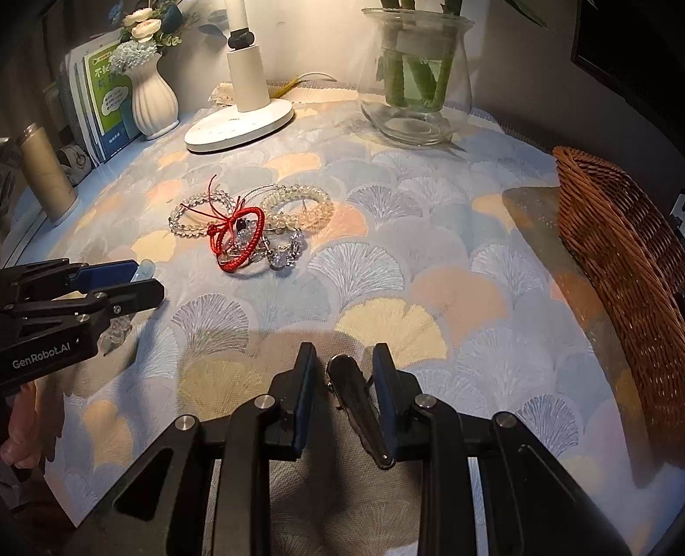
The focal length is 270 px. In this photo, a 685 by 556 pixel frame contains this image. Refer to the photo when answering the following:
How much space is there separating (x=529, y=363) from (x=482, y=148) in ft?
0.825

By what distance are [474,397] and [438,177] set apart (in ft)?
0.610

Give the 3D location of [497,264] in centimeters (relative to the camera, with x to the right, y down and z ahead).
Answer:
(10.4, -1.0, 15.9)

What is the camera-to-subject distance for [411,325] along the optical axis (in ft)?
0.450

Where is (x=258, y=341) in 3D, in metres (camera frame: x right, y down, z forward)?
(-0.044, 0.034, 0.134)

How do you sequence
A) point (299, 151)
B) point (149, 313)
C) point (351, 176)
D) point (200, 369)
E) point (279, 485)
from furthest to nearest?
1. point (299, 151)
2. point (351, 176)
3. point (149, 313)
4. point (200, 369)
5. point (279, 485)

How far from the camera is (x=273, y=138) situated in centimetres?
27.8

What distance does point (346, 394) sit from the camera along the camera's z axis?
0.380ft

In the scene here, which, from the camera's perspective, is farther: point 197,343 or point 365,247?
point 365,247

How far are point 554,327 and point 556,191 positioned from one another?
185 mm

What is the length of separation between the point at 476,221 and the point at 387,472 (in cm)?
17.8

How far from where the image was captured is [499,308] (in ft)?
0.458

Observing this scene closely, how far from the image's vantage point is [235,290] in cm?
15.4

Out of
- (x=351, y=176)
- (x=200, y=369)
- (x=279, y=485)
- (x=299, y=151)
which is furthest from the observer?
(x=299, y=151)

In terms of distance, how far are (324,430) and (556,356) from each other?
0.138 metres

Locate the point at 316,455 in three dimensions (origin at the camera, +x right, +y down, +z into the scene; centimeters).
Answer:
(-1.2, 7.9, 10.0)

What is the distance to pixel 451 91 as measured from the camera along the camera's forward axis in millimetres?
221

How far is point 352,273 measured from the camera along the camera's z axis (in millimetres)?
159

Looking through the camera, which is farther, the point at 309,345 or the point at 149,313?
the point at 149,313

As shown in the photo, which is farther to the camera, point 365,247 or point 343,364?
point 365,247

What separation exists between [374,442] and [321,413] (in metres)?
0.028

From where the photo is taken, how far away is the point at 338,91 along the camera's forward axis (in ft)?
1.091

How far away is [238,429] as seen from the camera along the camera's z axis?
0.198 ft
